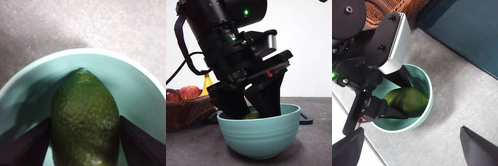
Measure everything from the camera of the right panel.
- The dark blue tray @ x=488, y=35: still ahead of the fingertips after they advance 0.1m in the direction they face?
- yep
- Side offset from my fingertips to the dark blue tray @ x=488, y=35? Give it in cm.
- 14.2cm to the right
